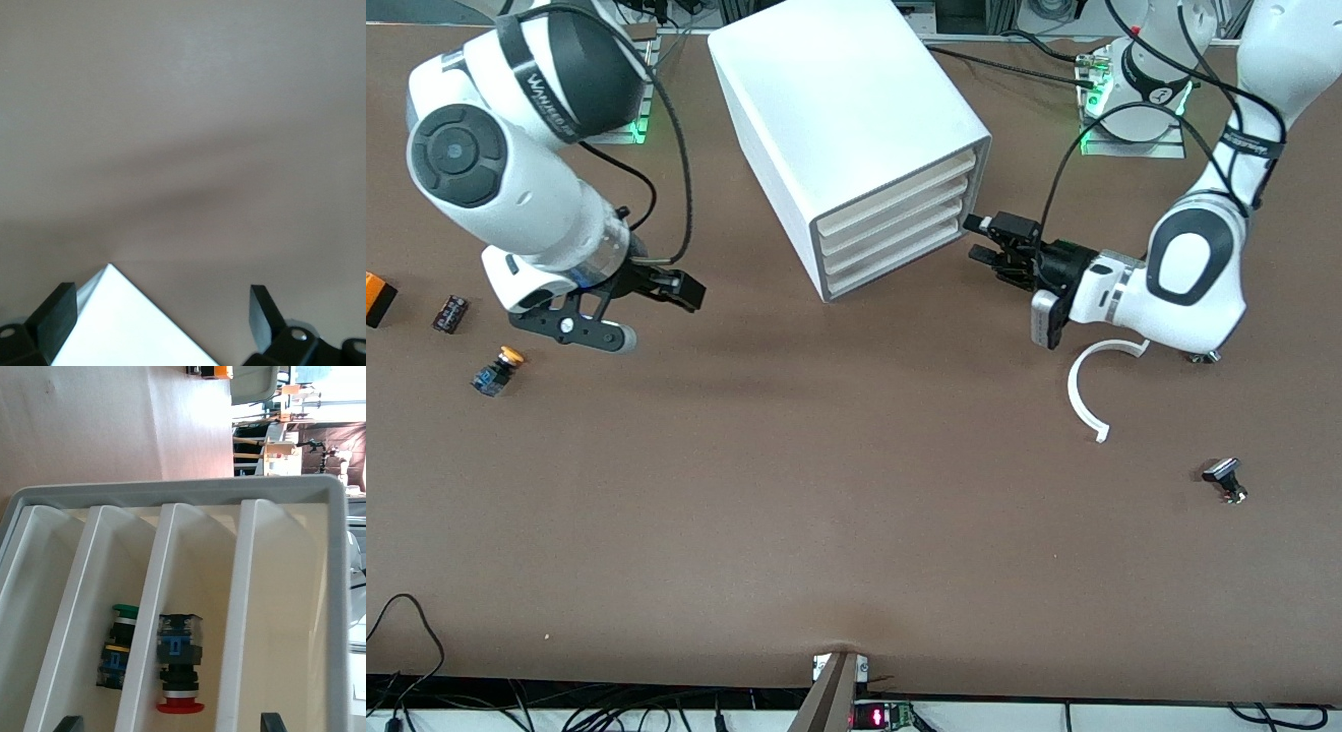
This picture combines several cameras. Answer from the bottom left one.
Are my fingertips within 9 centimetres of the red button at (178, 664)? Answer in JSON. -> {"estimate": false}
